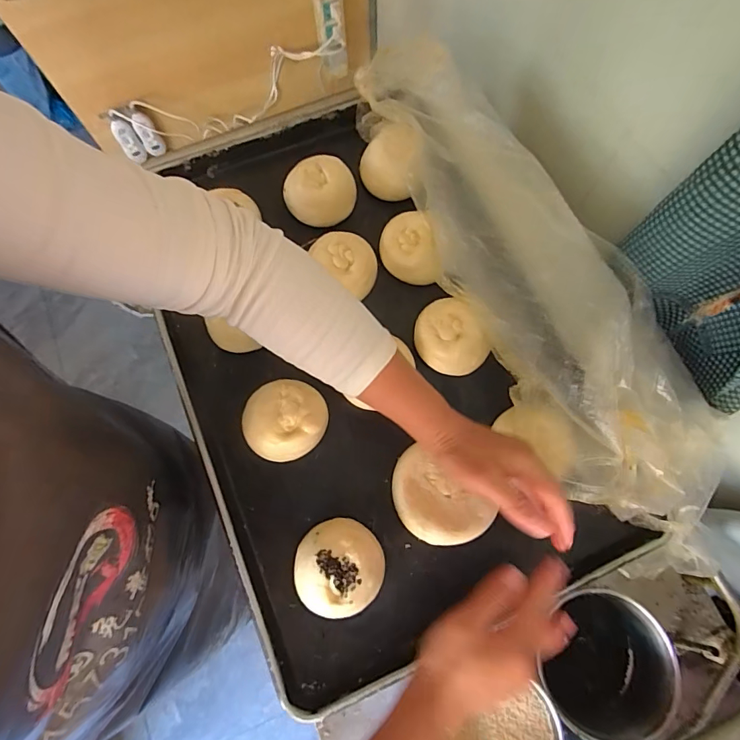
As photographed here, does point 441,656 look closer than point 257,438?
Yes

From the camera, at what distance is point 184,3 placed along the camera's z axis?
0.772m

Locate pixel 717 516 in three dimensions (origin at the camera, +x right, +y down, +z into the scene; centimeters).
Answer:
(38.7, 16.3, 48.8)

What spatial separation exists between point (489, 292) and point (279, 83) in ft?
2.473

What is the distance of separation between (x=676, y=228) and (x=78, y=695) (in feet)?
1.963

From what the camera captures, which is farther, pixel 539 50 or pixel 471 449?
pixel 539 50

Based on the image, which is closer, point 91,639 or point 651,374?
point 91,639

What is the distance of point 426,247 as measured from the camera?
466mm

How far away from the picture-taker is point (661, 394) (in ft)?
1.375

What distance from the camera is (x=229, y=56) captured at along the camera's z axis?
84.8 cm

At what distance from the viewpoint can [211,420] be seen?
491 mm

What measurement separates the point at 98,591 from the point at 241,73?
94.8 cm

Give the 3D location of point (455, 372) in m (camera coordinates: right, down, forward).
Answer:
(0.092, 0.003, 0.471)

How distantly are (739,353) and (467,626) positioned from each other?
1.135 feet

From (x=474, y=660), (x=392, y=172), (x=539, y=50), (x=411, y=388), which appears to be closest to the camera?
(x=474, y=660)

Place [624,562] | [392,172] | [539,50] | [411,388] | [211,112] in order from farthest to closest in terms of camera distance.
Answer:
[211,112] → [539,50] → [392,172] → [624,562] → [411,388]

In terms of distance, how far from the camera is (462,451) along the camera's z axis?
337mm

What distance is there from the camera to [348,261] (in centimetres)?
47.3

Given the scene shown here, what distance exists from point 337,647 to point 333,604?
5.2cm

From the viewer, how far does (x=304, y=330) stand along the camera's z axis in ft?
1.118

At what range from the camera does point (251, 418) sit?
0.419 m

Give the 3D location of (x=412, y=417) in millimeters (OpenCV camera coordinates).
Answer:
(34, 38, 354)

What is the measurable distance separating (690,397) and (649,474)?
0.106 m
